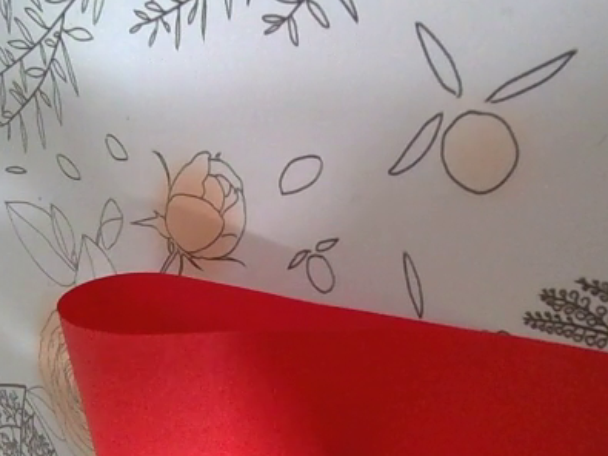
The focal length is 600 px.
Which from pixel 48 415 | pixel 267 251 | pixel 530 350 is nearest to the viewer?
pixel 530 350

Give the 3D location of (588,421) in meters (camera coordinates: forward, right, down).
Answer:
(0.064, 0.032, 0.022)

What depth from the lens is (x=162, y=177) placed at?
0.101 metres

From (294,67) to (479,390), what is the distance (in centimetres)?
4.8

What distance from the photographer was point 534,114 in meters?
0.064

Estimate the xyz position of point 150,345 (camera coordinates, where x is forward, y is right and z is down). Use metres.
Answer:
(0.093, -0.024, 0.018)

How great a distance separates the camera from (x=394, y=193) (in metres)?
0.075

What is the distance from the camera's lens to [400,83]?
2.85 inches

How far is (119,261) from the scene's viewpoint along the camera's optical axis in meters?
0.113

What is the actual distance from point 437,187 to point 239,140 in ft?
0.104

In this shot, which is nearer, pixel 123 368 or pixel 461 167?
pixel 461 167

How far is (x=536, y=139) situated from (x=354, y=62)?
24 millimetres

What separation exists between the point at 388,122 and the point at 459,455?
4.3cm

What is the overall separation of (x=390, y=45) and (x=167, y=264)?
5.4 centimetres

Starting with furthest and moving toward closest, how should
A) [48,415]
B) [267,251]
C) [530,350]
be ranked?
[48,415] > [267,251] > [530,350]

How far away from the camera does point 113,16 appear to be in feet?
0.331

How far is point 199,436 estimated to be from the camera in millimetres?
93

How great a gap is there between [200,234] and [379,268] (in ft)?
0.109

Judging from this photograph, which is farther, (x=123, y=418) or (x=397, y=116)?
(x=123, y=418)

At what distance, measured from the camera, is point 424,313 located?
0.249 feet

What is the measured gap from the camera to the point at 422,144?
7.2 centimetres

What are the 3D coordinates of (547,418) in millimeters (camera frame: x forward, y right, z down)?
(67, 28, 22)

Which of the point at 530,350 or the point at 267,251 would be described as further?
the point at 267,251
